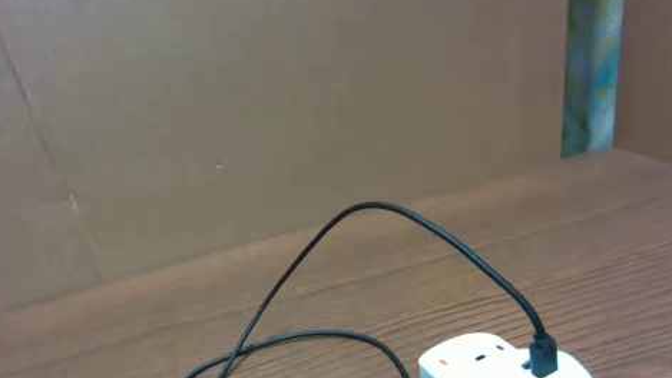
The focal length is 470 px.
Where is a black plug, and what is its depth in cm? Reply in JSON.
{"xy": [545, 357], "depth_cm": 25.5}
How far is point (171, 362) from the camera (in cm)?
43.5
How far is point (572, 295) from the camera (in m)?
0.390
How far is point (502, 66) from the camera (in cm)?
59.0
